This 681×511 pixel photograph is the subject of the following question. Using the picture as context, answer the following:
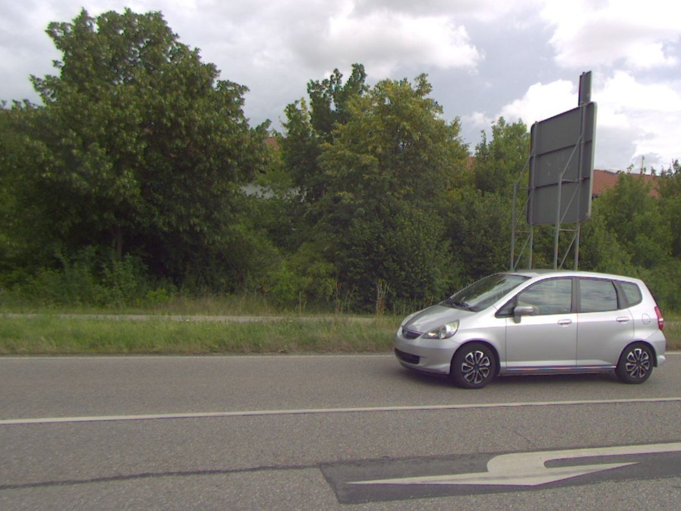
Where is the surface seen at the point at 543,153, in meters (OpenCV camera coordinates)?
(4.81, -2.31, 13.60)

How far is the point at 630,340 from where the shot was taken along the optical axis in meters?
7.77

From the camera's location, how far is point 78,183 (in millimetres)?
15535

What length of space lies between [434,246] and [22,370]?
1299 centimetres

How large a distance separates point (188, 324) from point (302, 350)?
2092 mm

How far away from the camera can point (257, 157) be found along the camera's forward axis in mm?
18411

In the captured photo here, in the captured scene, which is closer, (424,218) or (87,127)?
(87,127)

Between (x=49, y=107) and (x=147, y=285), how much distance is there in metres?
4.97

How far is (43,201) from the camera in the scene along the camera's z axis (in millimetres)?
17148

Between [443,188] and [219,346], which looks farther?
[443,188]

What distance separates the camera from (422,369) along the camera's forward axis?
7.99m

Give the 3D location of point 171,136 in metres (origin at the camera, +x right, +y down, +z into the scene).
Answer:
(-4.51, -3.07, 16.40)

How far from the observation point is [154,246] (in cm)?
2285

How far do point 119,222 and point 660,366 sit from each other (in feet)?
51.2

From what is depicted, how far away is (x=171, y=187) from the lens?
685 inches

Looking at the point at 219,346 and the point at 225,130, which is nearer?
the point at 219,346

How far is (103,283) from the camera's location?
17748 mm

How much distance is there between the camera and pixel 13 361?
7.88 m

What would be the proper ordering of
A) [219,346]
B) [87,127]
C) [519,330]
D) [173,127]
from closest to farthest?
[519,330]
[219,346]
[87,127]
[173,127]

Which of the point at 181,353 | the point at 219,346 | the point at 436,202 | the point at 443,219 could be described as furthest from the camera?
the point at 436,202

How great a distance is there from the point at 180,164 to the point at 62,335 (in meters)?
9.26

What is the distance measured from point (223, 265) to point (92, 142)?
6832 millimetres

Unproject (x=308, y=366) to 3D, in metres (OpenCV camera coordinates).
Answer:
(-0.43, 1.48, 8.23)
